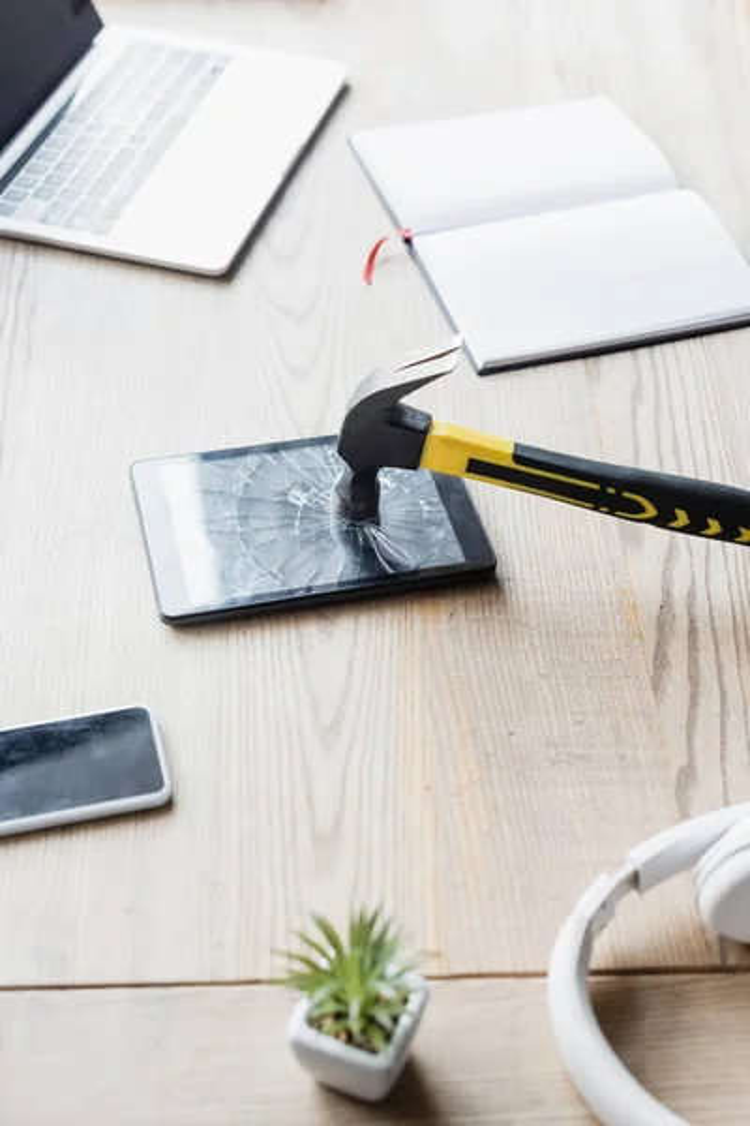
Q: Quick one: the potted plant or the blank notebook page at (509, 166), which is farther out from the camera?
A: blank notebook page
Q: What's the end-to-end length of the blank notebook page at (509, 166)? In millimetres, please.
A: 207
Q: Is the breadth of the potted plant smaller than 40 mm? Return a boolean.
A: False
Q: Before the grasp: does the white ceramic pot fit within a 140 mm grip aperture? Return a boolean.
A: True
